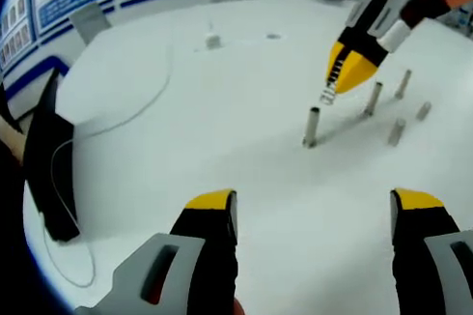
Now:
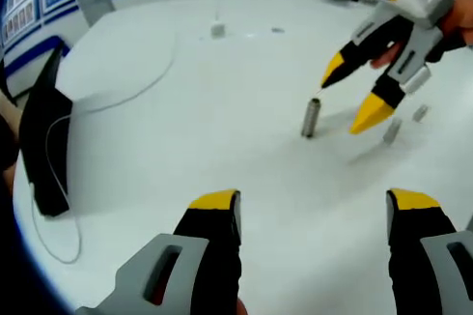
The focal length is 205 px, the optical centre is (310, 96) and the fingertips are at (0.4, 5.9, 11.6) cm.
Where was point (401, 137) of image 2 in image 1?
[406, 137]
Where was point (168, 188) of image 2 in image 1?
[174, 204]
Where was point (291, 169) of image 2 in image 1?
[293, 179]
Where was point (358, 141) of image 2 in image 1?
[362, 145]
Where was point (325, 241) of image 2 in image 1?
[330, 244]
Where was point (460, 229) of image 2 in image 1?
[464, 228]
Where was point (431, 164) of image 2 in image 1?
[437, 161]
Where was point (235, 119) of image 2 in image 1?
[235, 132]
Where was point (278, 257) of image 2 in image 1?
[284, 262]
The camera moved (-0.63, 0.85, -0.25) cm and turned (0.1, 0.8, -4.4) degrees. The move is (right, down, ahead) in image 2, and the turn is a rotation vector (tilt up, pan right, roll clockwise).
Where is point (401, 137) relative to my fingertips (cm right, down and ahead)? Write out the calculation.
Match in image 1: (406, 137)
Lens distortion: too large to triangulate
Depth ≈ 29.2 cm
Right of the camera ≈ 14.2 cm
Down from the camera ≈ 6.4 cm
From the fingertips = (right, down, depth) - fingertips = (14.2, 6.4, 29.2) - (0.4, 5.9, 11.6) = (13.8, 0.5, 17.6) cm
Between the fingers? no
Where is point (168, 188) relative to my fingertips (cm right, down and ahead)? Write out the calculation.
Match in image 1: (174, 204)
Lens distortion: too large to triangulate
Depth ≈ 15.8 cm
Right of the camera ≈ -14.6 cm
Down from the camera ≈ 9.5 cm
From the fingertips = (right, down, depth) - fingertips = (-14.6, 9.5, 15.8) - (0.4, 5.9, 11.6) = (-15.0, 3.6, 4.2) cm
Between the fingers? no
